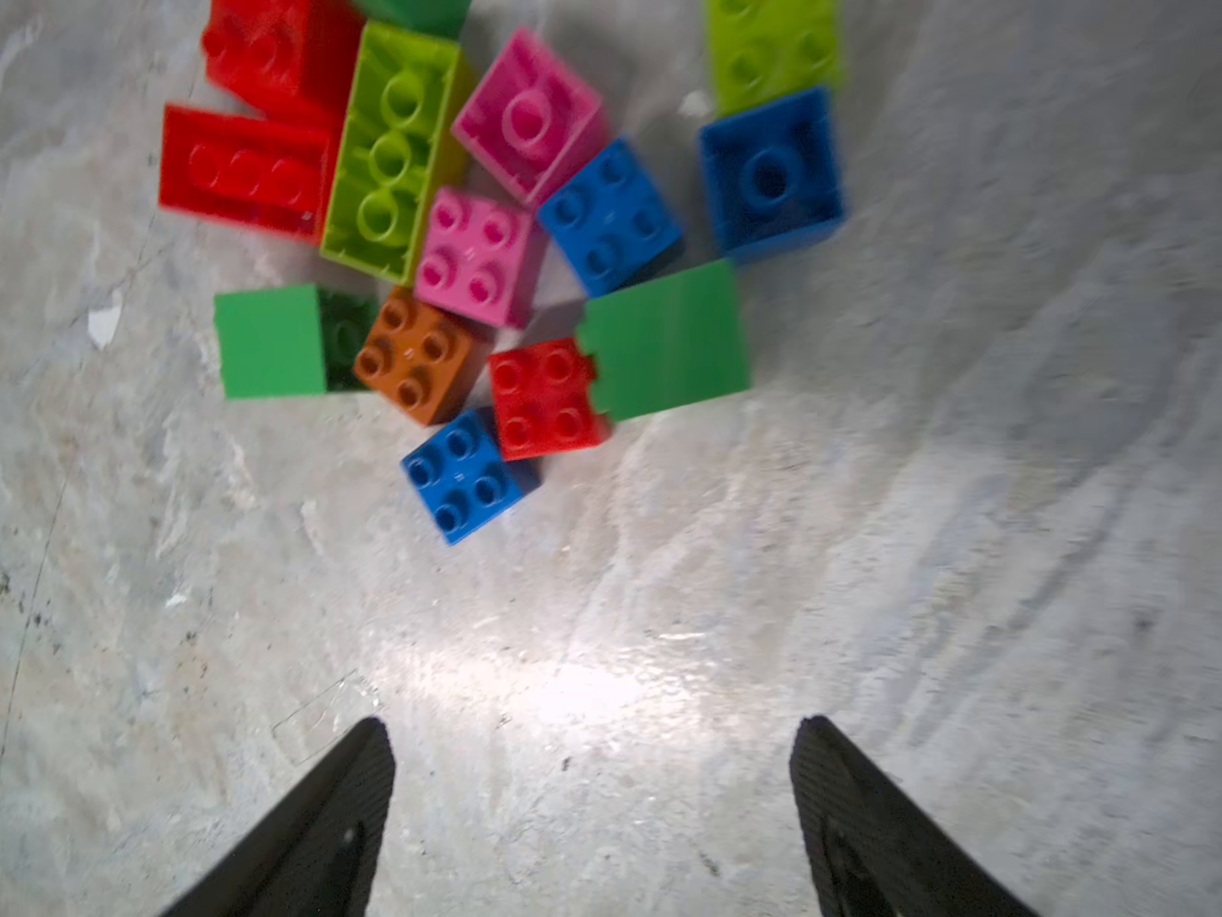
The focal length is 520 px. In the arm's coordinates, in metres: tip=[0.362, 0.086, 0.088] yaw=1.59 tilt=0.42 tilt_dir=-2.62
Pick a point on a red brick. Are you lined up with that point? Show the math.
Red brick: at (548, 398)
Where the gripper would land: (636, 583)
Offset right in the image ≈ -0.026 m
Offset up in the image ≈ 0.061 m
Image right, in the arm's axes = (cos(yaw), sin(yaw)) = (cos(1.59), sin(1.59)) = (-0.019, 1.000)
Image up, in the arm's axes = (-sin(yaw), cos(yaw)) = (-1.000, -0.019)
Move = offset right * image right + offset up * image up = -0.026 * (-0.019, 1.000) + 0.061 * (-1.000, -0.019) = (-0.061, -0.027) m
New position = tip + move = (0.362, 0.086) + (-0.061, -0.027) = (0.301, 0.059) m
Length of the move = sqrt((-0.061)^2 + (-0.027)^2) = 0.067 m
Lined up (within 0.02 m)? 0.067 >= 0.02, so no
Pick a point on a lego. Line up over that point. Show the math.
Lego: at (476, 257)
Where the gripper would land: (636, 583)
Offset right in the image ≈ -0.050 m
Offset up in the image ≈ 0.101 m
Image right, in the arm's axes = (cos(yaw), sin(yaw)) = (cos(1.59), sin(1.59)) = (-0.019, 1.000)
Image up, in the arm's axes = (-sin(yaw), cos(yaw)) = (-1.000, -0.019)
Move = offset right * image right + offset up * image up = -0.050 * (-0.019, 1.000) + 0.101 * (-1.000, -0.019) = (-0.100, -0.052) m
New position = tip + move = (0.362, 0.086) + (-0.100, -0.052) = (0.262, 0.034) m
Length of the move = sqrt((-0.100)^2 + (-0.052)^2) = 0.113 m
Lined up to begin with (within 0.02 m)? 0.113 >= 0.02, so no
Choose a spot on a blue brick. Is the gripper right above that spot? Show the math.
Blue brick: at (464, 478)
Where the gripper would land: (636, 583)
Offset right in the image ≈ -0.054 m
Offset up in the image ≈ 0.035 m
Image right, in the arm's axes = (cos(yaw), sin(yaw)) = (cos(1.59), sin(1.59)) = (-0.019, 1.000)
Image up, in the arm's axes = (-sin(yaw), cos(yaw)) = (-1.000, -0.019)
Move = offset right * image right + offset up * image up = -0.054 * (-0.019, 1.000) + 0.035 * (-1.000, -0.019) = (-0.034, -0.055) m
New position = tip + move = (0.362, 0.086) + (-0.034, -0.055) = (0.328, 0.031) m
Length of the move = sqrt((-0.034)^2 + (-0.055)^2) = 0.065 m
Lined up (within 0.02 m)? 0.065 >= 0.02, so no
